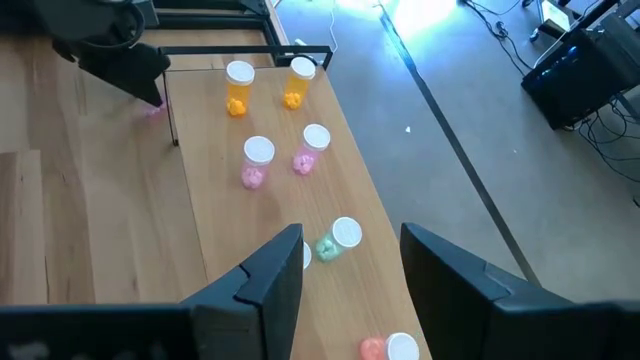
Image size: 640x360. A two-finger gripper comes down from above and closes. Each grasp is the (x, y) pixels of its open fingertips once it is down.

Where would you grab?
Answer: [[214, 87], [260, 96]]

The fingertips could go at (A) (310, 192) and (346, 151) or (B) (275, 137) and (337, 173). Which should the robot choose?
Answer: B

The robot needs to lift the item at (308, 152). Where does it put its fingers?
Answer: [[287, 141], [328, 163]]

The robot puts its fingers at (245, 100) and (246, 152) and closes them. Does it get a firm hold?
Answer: No

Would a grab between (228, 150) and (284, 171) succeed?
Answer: Yes

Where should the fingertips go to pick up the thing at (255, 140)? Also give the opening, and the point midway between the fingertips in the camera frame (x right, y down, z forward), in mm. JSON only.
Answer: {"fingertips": [[229, 159], [279, 173]], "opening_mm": 47, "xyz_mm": [-67, -13, 304]}

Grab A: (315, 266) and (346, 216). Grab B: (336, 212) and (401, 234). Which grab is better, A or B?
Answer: A

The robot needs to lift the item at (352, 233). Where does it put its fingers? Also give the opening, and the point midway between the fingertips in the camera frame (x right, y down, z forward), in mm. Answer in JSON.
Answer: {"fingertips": [[317, 222], [351, 263]], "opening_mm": 48, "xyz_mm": [8, 56, 296]}

